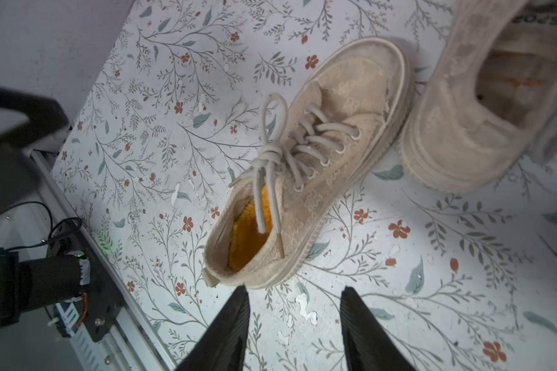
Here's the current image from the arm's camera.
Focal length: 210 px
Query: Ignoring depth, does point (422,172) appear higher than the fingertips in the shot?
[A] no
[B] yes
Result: [B] yes
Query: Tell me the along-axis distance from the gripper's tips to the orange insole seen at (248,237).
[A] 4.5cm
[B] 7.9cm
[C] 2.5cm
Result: [B] 7.9cm
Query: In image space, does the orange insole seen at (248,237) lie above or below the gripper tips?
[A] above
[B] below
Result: [A] above
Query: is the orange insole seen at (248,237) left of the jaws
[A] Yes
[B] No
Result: [A] Yes
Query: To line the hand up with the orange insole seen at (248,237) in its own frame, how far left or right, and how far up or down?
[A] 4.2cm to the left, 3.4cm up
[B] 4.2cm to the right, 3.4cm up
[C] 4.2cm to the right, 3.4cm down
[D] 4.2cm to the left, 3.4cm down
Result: [D] 4.2cm to the left, 3.4cm down
